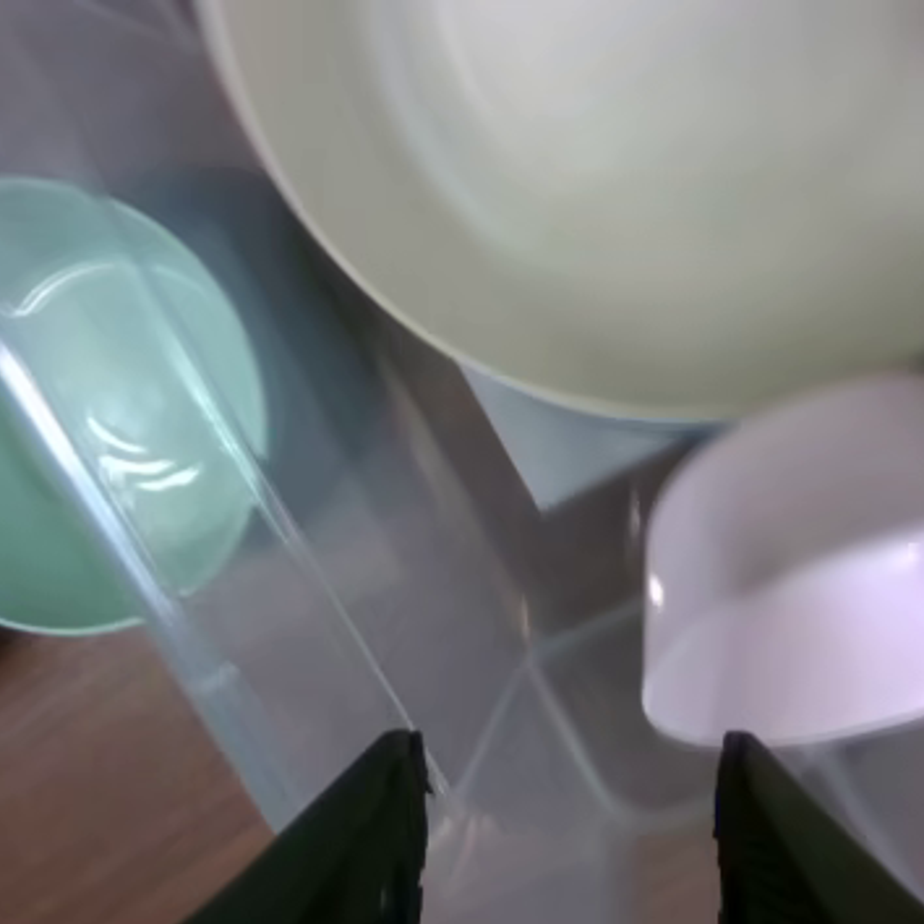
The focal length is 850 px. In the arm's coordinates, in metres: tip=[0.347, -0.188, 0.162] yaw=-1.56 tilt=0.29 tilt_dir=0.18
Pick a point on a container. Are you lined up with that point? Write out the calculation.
Container: at (413, 601)
Spot straight below the gripper: (601, 489)
Gap right in the picture ≈ -0.059 m
Gap up in the picture ≈ -0.038 m
Picture right, in the arm's axes = (cos(yaw), sin(yaw)) = (cos(-1.56), sin(-1.56)) = (0.011, -1.000)
Picture up, in the arm's axes = (-sin(yaw), cos(yaw)) = (1.000, 0.011)
Move = gap right * picture right + gap up * picture up = -0.059 * (0.011, -1.000) + (-0.038) * (1.000, 0.011) = (-0.039, 0.059) m
Target = tip + move = (0.347, -0.188) + (-0.039, 0.059) = (0.308, -0.129) m
Length of the move = sqrt((-0.039)^2 + 0.059^2) = 0.071 m
Lined up (within 0.02 m)? 0.071 >= 0.02, so no
